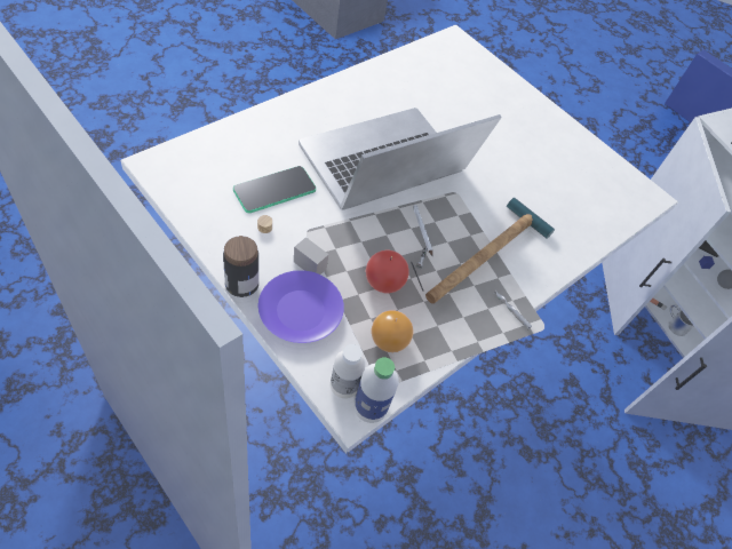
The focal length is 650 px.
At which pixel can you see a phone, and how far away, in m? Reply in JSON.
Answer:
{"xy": [273, 189], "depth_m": 1.326}

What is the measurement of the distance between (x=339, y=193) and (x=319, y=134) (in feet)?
0.578

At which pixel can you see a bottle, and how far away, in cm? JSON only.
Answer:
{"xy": [348, 372], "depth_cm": 102.2}

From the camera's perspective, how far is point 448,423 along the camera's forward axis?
207.7cm

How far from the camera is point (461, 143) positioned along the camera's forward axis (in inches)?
50.89

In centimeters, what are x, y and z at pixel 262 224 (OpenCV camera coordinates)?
(-20.0, -9.6, 125.4)

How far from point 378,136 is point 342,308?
18.49 inches

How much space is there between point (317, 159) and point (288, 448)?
3.190 ft

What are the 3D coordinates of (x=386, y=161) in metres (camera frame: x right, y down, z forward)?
(0.037, -0.210, 1.206)

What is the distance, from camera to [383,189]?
1324mm

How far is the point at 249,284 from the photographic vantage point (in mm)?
1147

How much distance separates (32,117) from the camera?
0.637 metres

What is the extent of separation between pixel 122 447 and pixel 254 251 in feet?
3.589

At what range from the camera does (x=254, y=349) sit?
2134mm

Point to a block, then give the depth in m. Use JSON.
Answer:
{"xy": [310, 256], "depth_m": 1.191}

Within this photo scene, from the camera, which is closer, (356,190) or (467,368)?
(356,190)

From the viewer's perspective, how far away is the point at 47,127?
60.0 cm

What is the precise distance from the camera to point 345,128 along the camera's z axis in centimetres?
145.2

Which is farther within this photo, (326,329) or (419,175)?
(419,175)

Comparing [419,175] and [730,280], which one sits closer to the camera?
[419,175]
